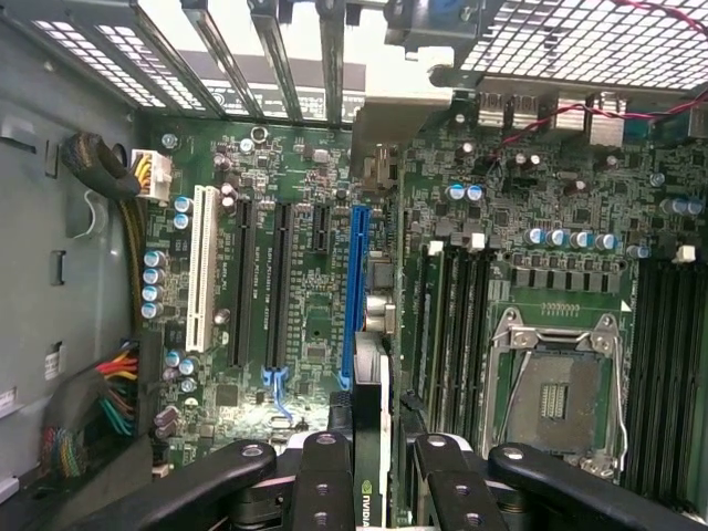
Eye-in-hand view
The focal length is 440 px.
Compute the depth difference, the open processor socket at (559, 388) minus the gpu at (372, 398). [inches]
Answer: 4 in.
Camera distance of pixel (425, 272), in inches?
Answer: 9 in.
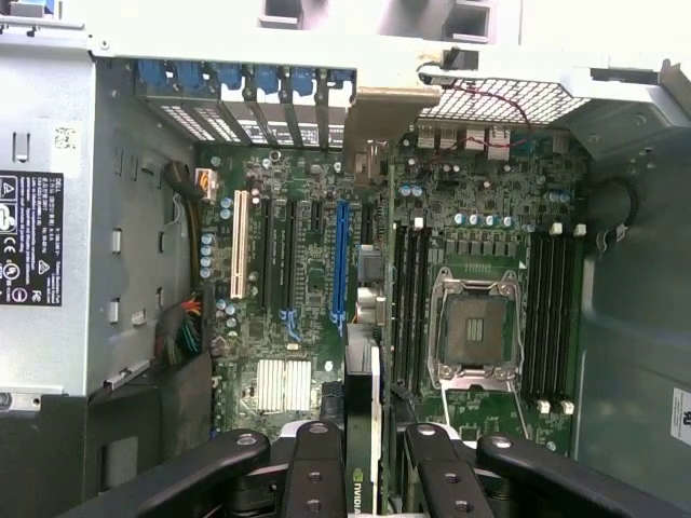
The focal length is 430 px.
Compute the depth difference, pixel (326, 163) minus the gpu at (361, 416). [inches]
Answer: 9 in.
Camera distance of the bare processor socket at (475, 323), in inches?
Answer: 14 in.
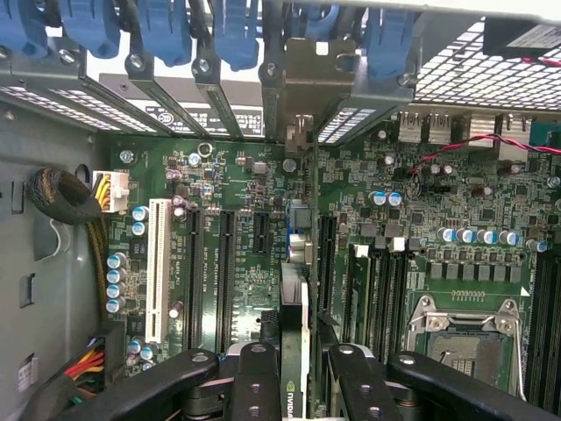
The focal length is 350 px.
Camera distance of the blue latches at (237, 30), in inches?
Answer: 4 in.
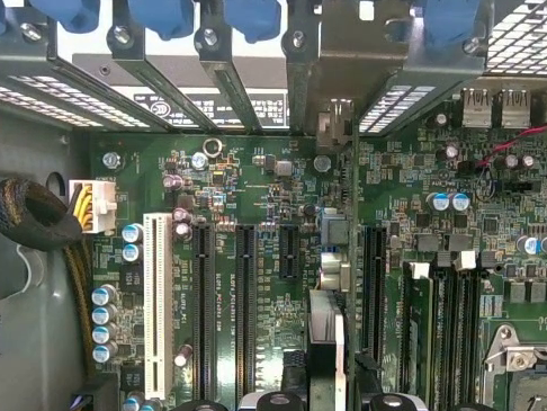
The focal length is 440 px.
Camera distance of the silver bracket at (337, 65), in inches?
Answer: 4 in.
